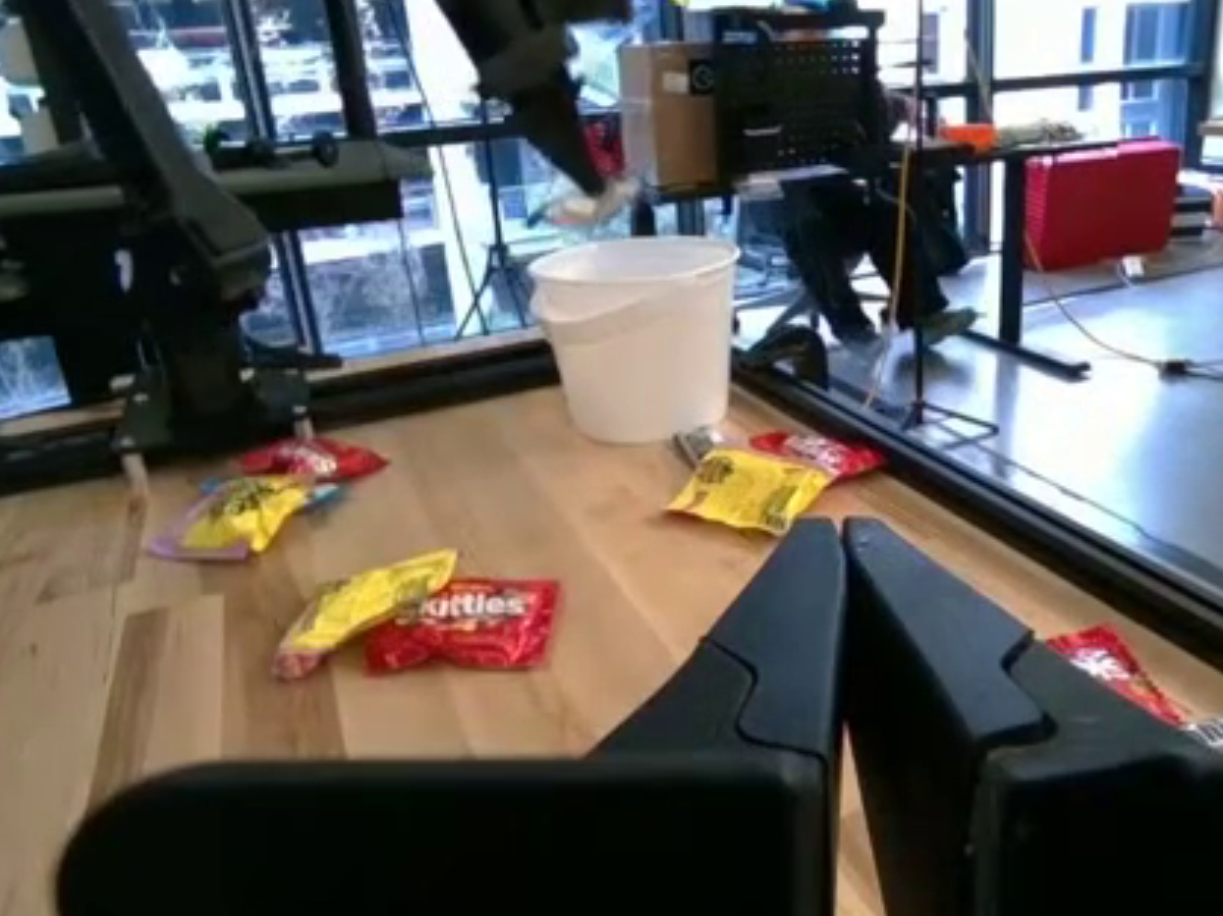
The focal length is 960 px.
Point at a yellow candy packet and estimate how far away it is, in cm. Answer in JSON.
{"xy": [358, 602], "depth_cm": 44.5}
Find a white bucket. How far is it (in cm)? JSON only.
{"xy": [632, 304], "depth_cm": 59.9}
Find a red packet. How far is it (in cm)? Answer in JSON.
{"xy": [847, 458], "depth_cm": 57.6}
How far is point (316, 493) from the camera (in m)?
0.573
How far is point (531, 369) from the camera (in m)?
0.777
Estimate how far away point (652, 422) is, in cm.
64.1
